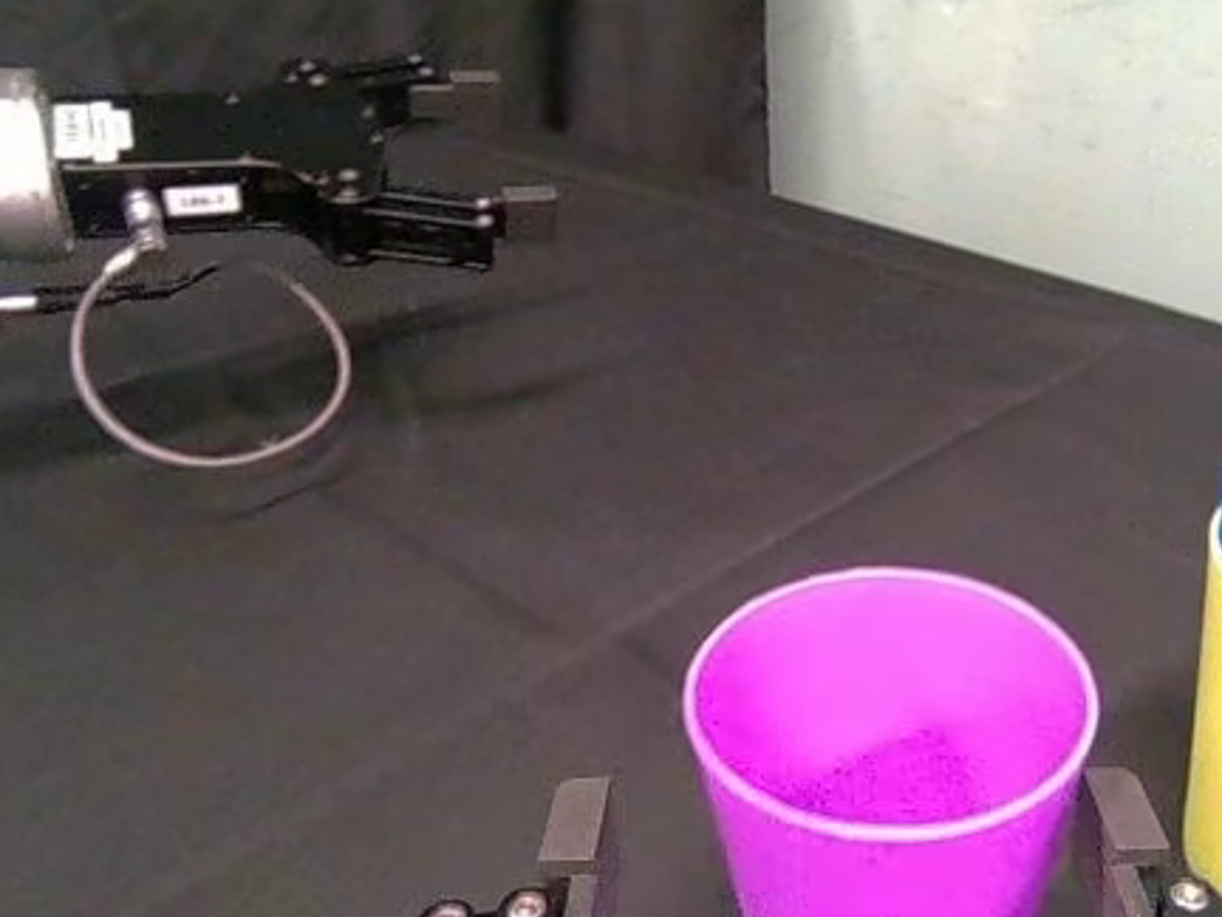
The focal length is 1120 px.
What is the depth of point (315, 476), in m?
0.399
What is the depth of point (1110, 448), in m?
0.407
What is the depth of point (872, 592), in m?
0.201
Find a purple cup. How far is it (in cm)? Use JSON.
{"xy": [892, 720], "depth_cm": 21.6}
